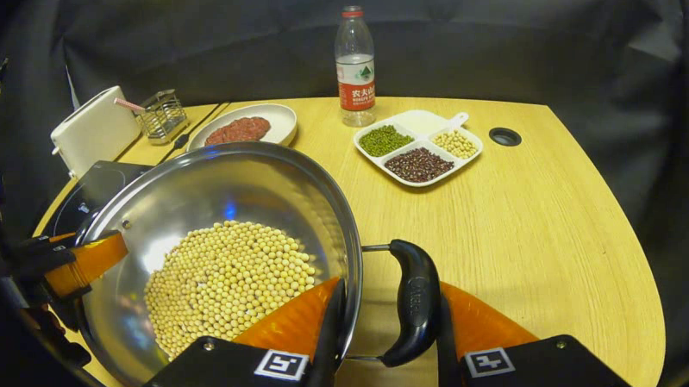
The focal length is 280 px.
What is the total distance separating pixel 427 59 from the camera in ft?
1.47

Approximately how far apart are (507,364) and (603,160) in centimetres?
66.2

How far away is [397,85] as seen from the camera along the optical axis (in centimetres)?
50.5

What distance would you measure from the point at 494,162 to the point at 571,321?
0.26 meters

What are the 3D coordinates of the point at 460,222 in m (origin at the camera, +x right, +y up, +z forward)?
(0.123, -0.038, 0.278)

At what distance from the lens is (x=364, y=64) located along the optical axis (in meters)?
0.38

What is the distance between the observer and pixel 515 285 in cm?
20.8

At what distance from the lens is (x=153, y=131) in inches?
19.42

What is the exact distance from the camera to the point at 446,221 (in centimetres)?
28.3

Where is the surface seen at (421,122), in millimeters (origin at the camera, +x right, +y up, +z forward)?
(120, 127, 411)

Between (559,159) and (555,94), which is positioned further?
(555,94)

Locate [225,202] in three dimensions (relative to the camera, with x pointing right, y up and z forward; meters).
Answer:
(-0.118, -0.012, 0.255)

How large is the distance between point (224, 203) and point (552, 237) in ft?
1.13

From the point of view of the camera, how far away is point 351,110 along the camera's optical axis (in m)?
0.44

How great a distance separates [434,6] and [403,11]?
0.194 ft

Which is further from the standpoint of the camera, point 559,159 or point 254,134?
point 254,134

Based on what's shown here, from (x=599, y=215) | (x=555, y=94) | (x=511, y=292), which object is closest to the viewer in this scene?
(x=511, y=292)

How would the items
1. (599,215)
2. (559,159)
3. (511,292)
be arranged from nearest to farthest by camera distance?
1. (511,292)
2. (599,215)
3. (559,159)

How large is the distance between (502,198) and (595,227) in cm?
13.2

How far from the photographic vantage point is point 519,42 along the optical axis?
0.36 m

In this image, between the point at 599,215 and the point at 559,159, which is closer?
the point at 599,215

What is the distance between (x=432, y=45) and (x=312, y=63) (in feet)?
0.80

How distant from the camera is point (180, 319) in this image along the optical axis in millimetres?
178
